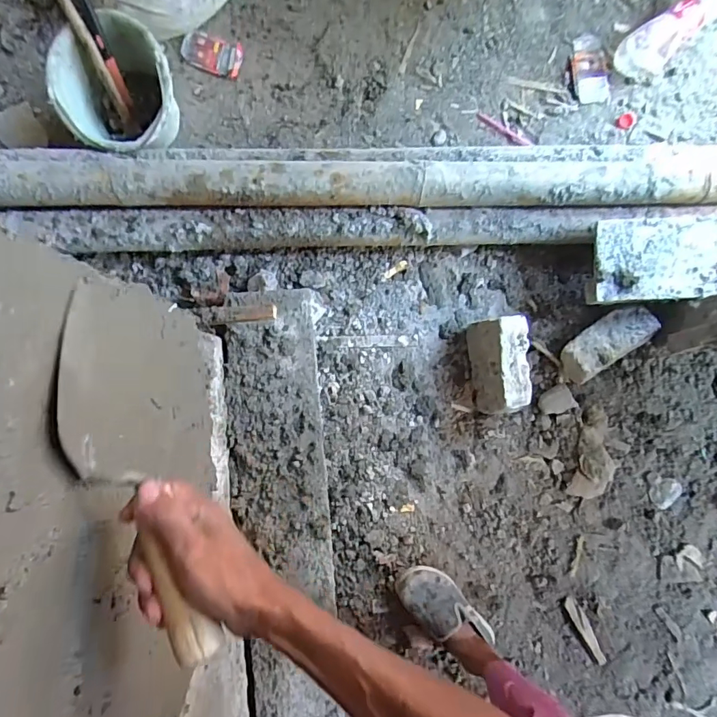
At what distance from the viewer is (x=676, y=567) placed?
3.659ft

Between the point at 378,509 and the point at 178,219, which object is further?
the point at 378,509

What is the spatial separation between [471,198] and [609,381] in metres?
0.519

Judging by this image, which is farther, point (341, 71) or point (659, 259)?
point (341, 71)

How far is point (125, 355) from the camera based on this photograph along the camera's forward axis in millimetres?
465

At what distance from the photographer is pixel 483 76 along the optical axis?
1.120 m

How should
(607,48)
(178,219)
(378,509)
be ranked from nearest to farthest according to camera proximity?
(178,219)
(378,509)
(607,48)

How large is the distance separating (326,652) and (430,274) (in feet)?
2.850

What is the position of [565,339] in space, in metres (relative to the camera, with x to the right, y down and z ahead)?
(0.474, -0.044, 1.075)

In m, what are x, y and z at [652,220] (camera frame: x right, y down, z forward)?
(0.597, -0.279, 0.955)

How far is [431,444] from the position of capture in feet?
3.477

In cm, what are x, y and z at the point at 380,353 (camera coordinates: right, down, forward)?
(5.0, -1.1, 105.0)

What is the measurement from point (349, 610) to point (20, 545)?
0.878 m

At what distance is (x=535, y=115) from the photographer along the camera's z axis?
1.134 m

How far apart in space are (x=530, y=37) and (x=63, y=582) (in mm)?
1373

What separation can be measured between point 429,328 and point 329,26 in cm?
75.2

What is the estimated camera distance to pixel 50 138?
1.060 meters

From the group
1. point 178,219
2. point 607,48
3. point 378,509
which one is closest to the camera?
point 178,219

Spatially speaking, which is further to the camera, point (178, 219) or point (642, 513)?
point (642, 513)

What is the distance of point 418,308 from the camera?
1.067 m

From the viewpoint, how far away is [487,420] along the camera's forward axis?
1060 millimetres

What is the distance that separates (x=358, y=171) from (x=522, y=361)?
0.506 meters

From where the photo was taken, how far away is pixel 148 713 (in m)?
0.462
